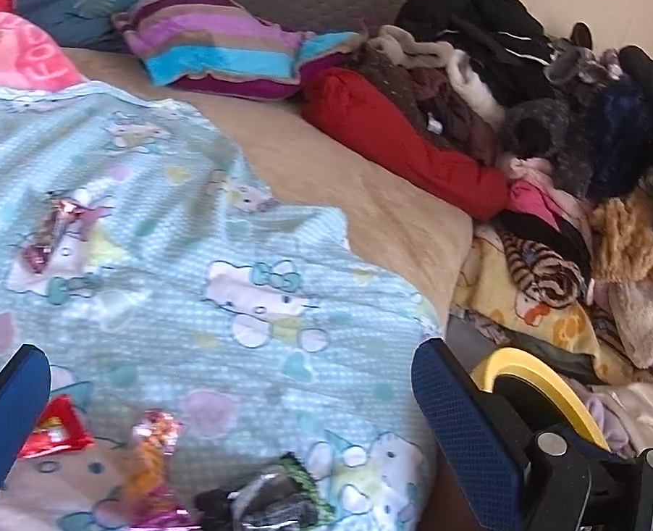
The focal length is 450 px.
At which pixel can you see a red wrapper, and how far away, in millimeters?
(56, 432), 167 millimeters

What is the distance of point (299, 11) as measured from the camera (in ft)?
4.711

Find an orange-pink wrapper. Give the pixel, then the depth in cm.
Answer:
(154,457), 19.6 cm

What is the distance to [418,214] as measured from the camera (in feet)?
2.555

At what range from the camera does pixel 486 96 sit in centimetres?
98.9

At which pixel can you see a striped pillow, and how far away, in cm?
(226, 44), 71.1 cm

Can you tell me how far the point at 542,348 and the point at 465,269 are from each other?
0.272 meters

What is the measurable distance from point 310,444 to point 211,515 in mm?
88

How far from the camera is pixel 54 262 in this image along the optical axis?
0.857ft

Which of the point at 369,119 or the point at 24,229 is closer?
the point at 24,229

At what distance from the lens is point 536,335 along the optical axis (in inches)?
37.28

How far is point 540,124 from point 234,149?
2.353ft

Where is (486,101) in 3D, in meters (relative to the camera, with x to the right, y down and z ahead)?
(0.410, -0.382, 0.994)

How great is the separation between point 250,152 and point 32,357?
0.570 meters

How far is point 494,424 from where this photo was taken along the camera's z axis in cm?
8.4

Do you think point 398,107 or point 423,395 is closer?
point 423,395

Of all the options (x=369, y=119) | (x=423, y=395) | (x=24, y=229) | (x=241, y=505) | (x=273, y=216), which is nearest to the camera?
(x=423, y=395)

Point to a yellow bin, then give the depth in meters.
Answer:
(545, 399), 0.461 meters

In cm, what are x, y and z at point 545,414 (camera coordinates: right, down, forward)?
(26.7, 17.5, 46.3)

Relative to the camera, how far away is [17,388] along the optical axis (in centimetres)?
7.9

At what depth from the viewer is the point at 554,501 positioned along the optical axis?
61mm
